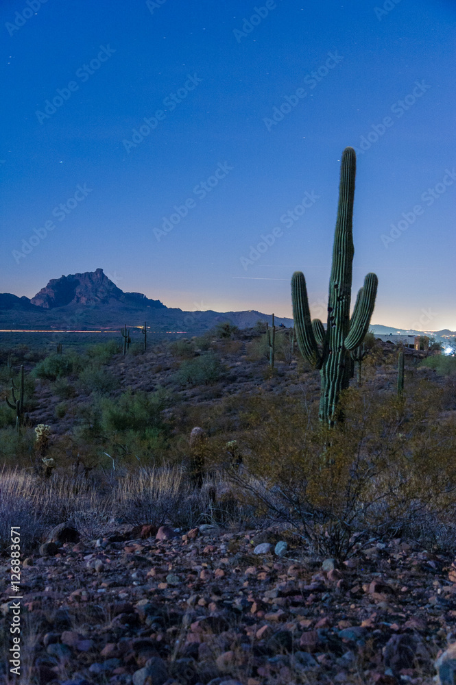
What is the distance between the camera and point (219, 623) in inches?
162

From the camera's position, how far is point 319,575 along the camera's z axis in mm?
5215

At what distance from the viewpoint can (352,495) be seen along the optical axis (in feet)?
18.9

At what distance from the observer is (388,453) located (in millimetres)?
5852

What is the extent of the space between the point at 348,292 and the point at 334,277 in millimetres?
397

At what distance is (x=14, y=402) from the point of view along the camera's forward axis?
91.4ft

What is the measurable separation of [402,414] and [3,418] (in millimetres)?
23483

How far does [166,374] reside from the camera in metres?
40.2

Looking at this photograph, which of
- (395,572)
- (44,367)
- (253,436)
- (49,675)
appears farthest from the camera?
(44,367)

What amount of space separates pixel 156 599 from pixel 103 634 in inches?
30.8

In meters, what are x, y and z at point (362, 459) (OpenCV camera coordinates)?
(1.50, 1.31, 5.91)

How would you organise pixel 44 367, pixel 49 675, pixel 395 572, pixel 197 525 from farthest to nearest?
pixel 44 367
pixel 197 525
pixel 395 572
pixel 49 675

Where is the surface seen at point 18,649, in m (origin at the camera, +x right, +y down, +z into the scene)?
(-1.48, 2.16, 3.73)

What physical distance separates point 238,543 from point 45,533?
9.20 ft

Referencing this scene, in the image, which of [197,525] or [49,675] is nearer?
[49,675]

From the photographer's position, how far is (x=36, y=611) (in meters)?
4.42

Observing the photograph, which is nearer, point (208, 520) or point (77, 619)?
point (77, 619)

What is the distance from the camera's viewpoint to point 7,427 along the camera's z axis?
2438 centimetres

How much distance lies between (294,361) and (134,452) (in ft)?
83.8

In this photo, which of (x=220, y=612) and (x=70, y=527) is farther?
(x=70, y=527)

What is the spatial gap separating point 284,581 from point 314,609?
676 millimetres

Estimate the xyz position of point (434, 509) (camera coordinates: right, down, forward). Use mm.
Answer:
(2354, 1904, 6039)

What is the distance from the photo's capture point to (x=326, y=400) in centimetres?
938
